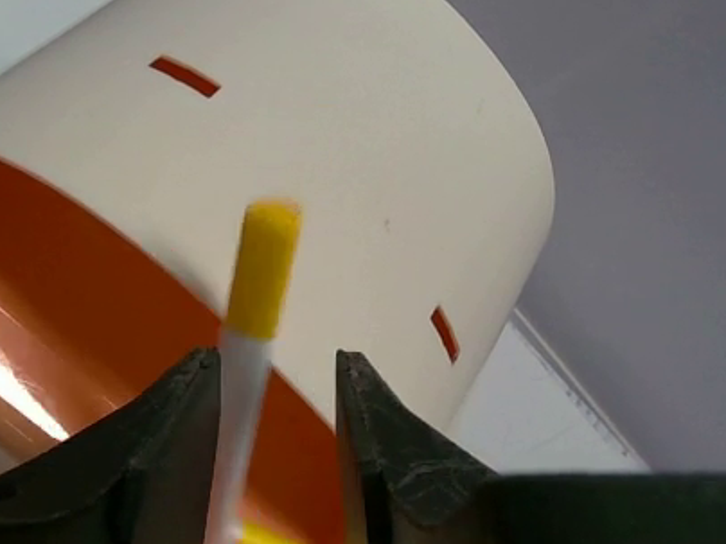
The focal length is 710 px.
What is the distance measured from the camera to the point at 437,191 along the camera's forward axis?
9.37 inches

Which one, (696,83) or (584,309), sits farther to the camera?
(584,309)

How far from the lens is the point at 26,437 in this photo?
0.150 metres

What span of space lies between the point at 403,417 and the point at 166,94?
0.445ft

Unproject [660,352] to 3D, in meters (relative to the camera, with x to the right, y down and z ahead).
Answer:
(0.234, 0.064, 0.576)

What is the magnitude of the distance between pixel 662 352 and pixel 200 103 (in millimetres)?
481

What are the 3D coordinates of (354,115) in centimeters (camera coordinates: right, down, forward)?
(-0.3, -4.9, 22.5)

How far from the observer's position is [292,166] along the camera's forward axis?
205 mm

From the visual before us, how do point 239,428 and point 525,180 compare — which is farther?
point 525,180

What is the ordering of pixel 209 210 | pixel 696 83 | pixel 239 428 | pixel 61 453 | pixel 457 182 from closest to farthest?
pixel 61 453, pixel 239 428, pixel 209 210, pixel 457 182, pixel 696 83

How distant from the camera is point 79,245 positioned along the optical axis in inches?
9.08

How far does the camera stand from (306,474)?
0.807 feet

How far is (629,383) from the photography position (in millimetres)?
613

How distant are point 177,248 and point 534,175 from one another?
0.162 m

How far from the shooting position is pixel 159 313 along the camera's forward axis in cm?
23.7

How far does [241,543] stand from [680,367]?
1.485 feet

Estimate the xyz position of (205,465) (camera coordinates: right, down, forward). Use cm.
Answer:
(-2.7, 3.3, 11.8)

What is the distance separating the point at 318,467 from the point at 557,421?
395 mm

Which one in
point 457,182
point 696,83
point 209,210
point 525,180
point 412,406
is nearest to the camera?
point 209,210

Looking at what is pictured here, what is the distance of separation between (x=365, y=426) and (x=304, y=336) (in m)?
0.092

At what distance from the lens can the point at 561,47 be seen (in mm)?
473

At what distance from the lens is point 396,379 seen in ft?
0.691
